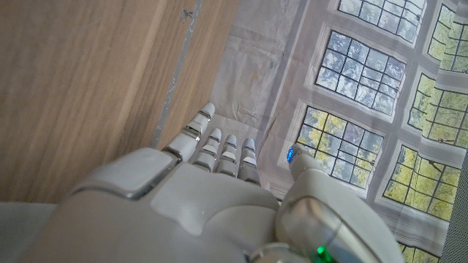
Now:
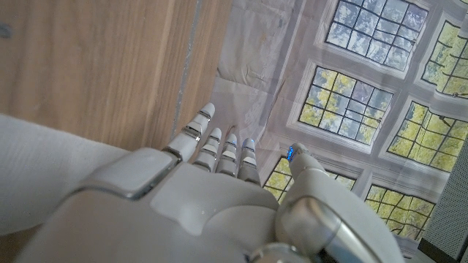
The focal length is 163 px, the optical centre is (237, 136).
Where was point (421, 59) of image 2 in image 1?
[405, 105]
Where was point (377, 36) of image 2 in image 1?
[364, 82]
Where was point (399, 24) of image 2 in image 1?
[382, 73]
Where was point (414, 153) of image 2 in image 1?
[411, 199]
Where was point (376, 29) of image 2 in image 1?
[362, 76]
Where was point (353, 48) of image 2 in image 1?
[342, 91]
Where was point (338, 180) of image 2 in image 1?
hidden
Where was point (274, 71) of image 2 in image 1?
[265, 109]
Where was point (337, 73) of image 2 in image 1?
[328, 114]
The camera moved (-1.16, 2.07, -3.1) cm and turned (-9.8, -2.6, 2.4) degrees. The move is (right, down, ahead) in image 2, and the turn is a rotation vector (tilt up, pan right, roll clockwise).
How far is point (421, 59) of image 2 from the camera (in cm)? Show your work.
In image 1: (405, 105)
Lens distortion: small, but non-square pixels can throw off triangulation
Depth by eye ≈ 50.5 cm
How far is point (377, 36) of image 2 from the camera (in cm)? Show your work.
In image 1: (364, 82)
Lens distortion: small, but non-square pixels can throw off triangulation
Depth by eye ≈ 48.4 cm
